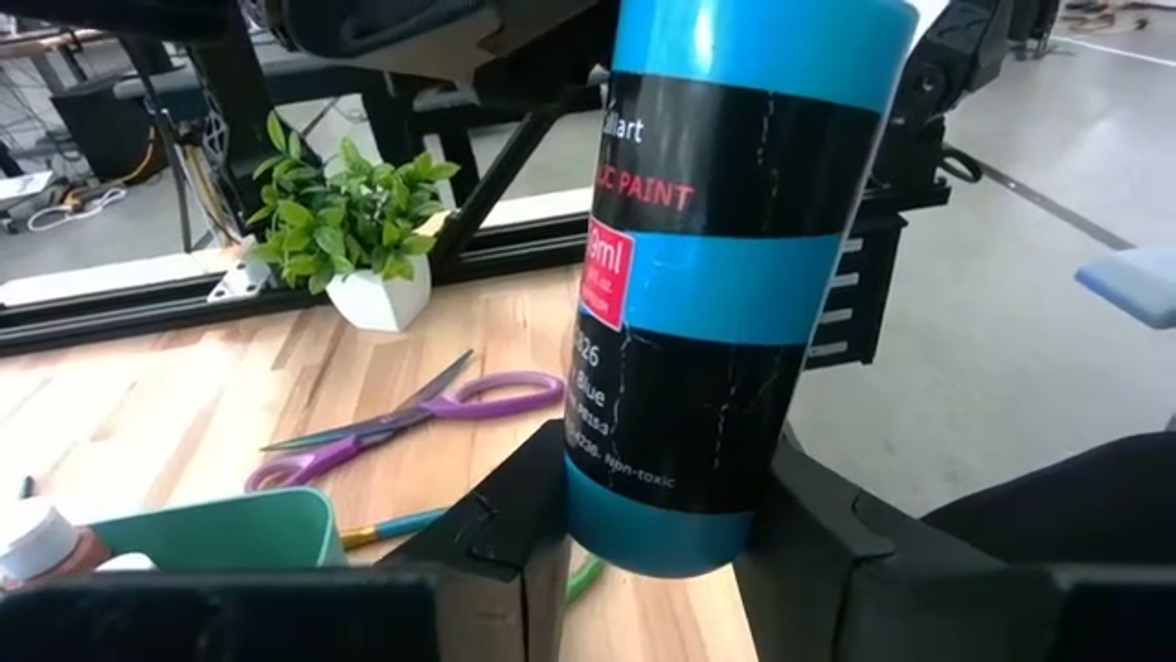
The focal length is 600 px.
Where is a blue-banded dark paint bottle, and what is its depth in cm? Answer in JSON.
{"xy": [754, 83], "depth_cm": 6.2}
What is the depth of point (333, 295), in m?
0.500
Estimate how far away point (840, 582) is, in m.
0.062
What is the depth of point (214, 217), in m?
0.503
